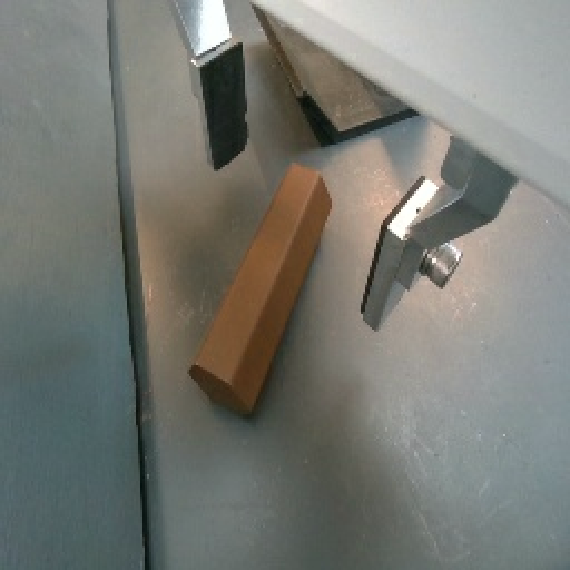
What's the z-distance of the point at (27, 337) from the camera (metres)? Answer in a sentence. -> The point at (27, 337) is at a depth of 0.139 m.
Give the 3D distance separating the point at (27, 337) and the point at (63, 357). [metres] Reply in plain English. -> Straight-line distance, the point at (27, 337) to the point at (63, 357): 0.014 m.
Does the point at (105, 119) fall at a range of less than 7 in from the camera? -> No
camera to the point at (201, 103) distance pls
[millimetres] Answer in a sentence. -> The point at (201, 103) sits 156 mm from the camera.
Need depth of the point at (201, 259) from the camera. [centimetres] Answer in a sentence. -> The point at (201, 259) has a depth from the camera of 20.5 cm.
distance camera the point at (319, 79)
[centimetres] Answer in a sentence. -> The point at (319, 79) has a depth from the camera of 26.6 cm.
